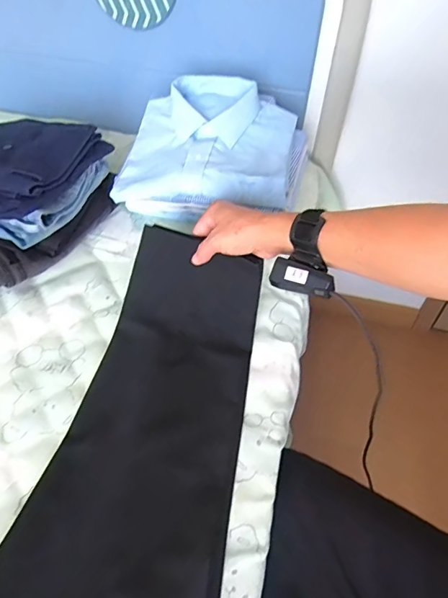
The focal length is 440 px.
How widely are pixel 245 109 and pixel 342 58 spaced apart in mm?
255

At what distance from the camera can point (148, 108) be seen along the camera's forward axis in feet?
2.764

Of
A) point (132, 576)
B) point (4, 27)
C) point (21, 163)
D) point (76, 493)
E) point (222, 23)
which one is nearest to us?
point (132, 576)

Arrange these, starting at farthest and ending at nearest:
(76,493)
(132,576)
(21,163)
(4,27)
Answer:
(4,27) → (21,163) → (76,493) → (132,576)

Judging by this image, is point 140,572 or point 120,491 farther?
point 120,491

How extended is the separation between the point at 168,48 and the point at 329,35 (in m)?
0.331

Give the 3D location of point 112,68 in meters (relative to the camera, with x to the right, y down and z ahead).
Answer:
(-0.251, -0.522, 1.002)

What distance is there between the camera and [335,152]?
107.5 centimetres

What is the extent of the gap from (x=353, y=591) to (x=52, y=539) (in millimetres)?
311

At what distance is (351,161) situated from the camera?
110.0 cm

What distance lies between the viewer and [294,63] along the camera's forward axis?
2.851ft

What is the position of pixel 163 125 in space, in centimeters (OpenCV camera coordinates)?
(-11.1, -31.6, 80.8)

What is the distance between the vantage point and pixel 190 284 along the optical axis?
2.023 ft

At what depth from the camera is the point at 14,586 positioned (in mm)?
414

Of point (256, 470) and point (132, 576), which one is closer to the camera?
point (132, 576)

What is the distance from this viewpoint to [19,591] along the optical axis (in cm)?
41.2

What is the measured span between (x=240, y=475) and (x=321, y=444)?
0.690 metres

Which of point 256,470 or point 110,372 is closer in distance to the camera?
point 256,470

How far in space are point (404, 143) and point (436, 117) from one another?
9.0 centimetres

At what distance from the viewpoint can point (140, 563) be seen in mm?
427

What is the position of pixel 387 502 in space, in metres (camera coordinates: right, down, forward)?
(0.193, 0.240, 0.524)

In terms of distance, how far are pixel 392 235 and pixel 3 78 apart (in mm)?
1030

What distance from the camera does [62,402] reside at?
0.562 m
